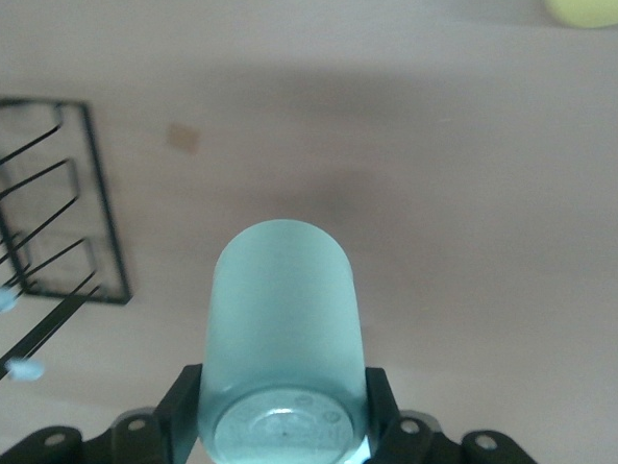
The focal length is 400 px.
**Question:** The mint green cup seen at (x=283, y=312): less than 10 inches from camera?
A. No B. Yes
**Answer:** B

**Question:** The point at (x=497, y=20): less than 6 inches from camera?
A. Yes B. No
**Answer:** B

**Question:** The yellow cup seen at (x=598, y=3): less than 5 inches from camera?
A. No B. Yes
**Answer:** A

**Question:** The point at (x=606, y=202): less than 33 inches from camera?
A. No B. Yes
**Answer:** B

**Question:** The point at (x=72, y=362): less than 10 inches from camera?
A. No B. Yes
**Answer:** A

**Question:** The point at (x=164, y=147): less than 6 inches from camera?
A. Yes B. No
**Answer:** B

